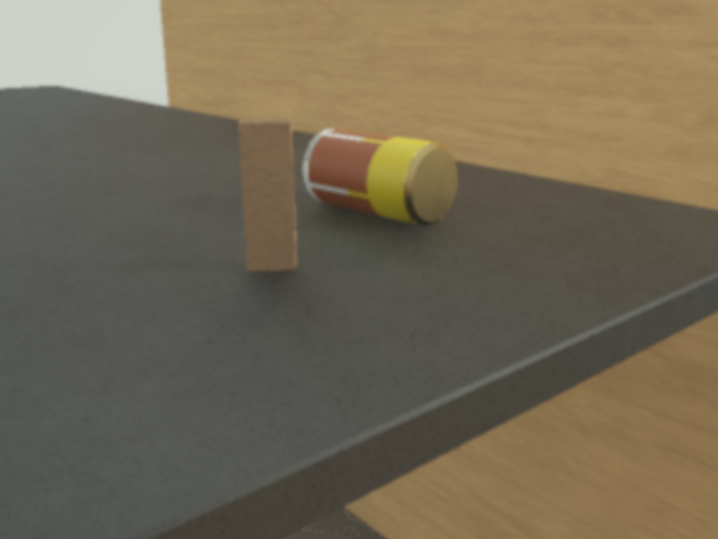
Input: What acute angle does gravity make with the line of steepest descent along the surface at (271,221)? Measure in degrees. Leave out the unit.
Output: 0
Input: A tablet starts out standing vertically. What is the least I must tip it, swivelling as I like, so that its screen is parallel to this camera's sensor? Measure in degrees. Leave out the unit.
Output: 19
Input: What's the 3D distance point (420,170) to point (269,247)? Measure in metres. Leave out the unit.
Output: 0.146
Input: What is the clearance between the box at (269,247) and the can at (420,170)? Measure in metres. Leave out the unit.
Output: 0.105
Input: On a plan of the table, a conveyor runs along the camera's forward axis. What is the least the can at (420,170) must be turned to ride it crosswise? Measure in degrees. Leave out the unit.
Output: 44
